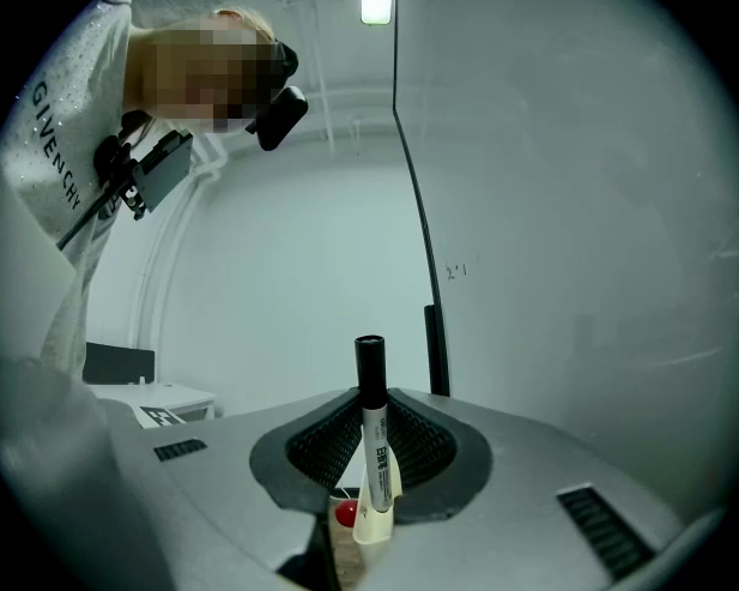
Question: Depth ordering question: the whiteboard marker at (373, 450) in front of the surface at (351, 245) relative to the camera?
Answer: Yes

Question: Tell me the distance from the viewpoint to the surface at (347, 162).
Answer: 176.3cm

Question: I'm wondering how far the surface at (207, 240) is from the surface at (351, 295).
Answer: 167.7cm

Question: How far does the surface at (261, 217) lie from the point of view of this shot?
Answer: 155.0cm

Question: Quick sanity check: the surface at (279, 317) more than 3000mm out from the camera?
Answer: No

